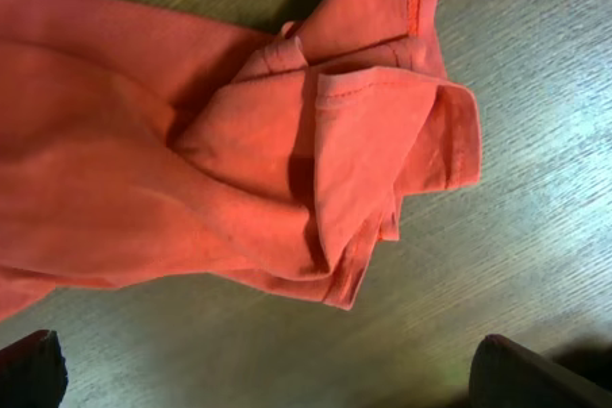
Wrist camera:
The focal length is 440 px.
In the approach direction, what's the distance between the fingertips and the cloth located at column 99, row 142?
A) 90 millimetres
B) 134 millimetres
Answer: B)
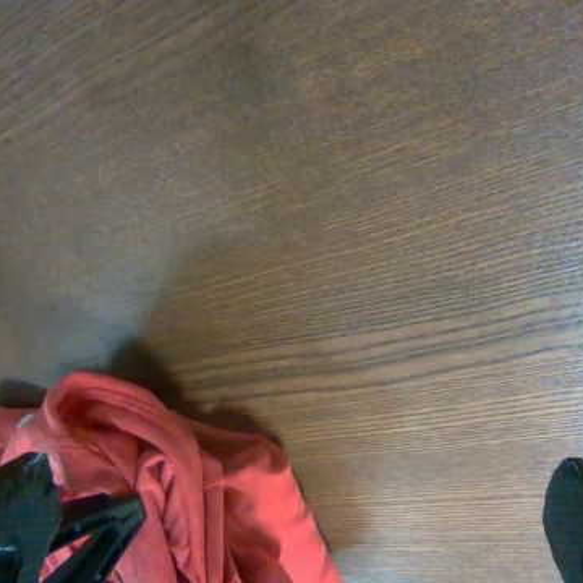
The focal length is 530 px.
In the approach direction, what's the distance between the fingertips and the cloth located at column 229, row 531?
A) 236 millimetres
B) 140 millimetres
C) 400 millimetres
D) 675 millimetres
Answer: B)
